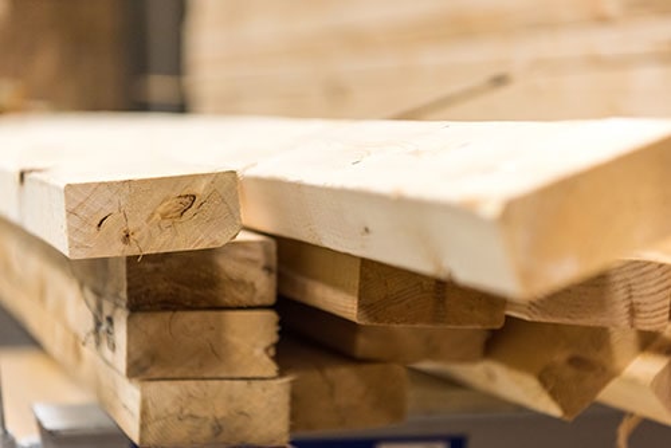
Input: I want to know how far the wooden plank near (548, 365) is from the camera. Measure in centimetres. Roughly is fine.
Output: 106 cm
